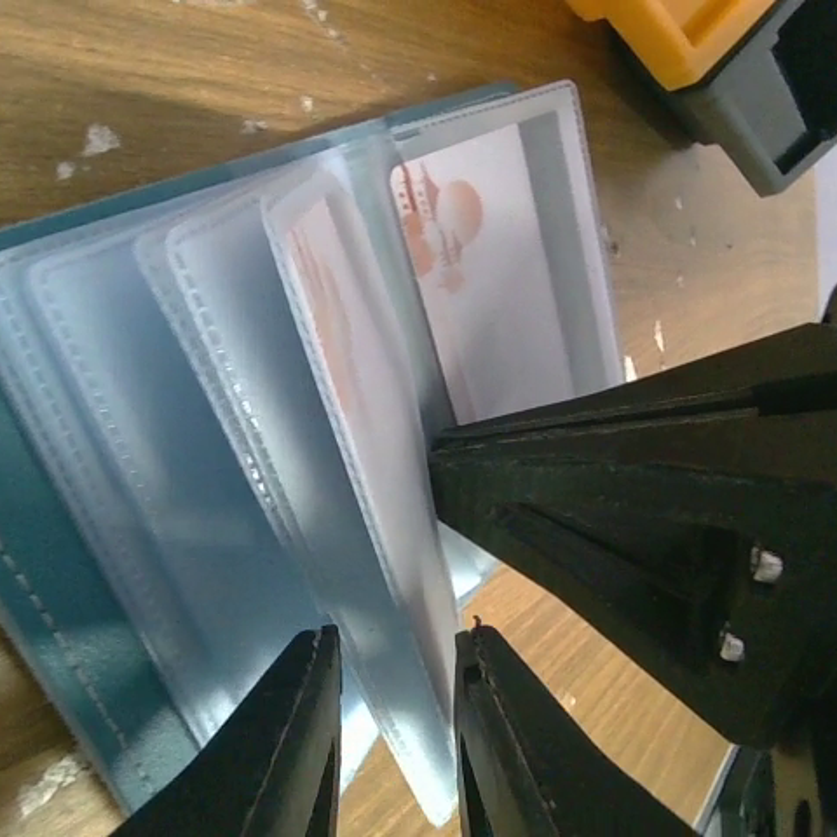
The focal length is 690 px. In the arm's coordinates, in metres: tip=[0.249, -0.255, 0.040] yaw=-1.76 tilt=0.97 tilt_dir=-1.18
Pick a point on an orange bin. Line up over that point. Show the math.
Orange bin: pixel (680, 39)
Spot straight below the gripper: (283, 641)
Gap right in the picture ≈ 0.106 m
Gap up in the picture ≈ 0.135 m
Picture right, in the arm's axes = (cos(yaw), sin(yaw)) = (cos(-1.76), sin(-1.76)) = (-0.188, -0.982)
Picture up, in the arm's axes = (-sin(yaw), cos(yaw)) = (0.982, -0.188)
Move = gap right · picture right + gap up · picture up = 0.106 · (-0.188, -0.982) + 0.135 · (0.982, -0.188) = (0.113, -0.129) m
Goal = tip + move = (0.249, -0.255) + (0.113, -0.129) = (0.362, -0.384) m
Distance to move = √(0.113² + (-0.129)²) = 0.171 m
Lined up to begin with (within 0.02 m)? 0.171 ≥ 0.02, so no
